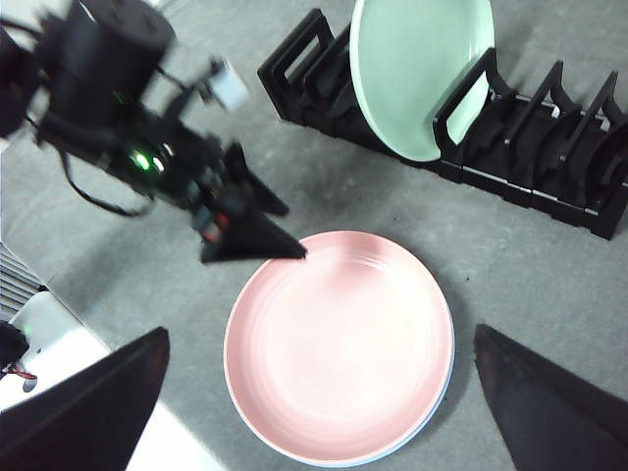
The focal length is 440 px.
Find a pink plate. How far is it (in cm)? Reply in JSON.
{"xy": [339, 338], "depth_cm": 40.1}
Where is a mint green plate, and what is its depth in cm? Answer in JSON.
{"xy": [413, 48], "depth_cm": 42.4}
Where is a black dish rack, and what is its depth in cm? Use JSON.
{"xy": [548, 159], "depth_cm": 41.5}
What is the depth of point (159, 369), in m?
0.116
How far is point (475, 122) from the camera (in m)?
0.452
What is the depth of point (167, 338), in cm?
12.4
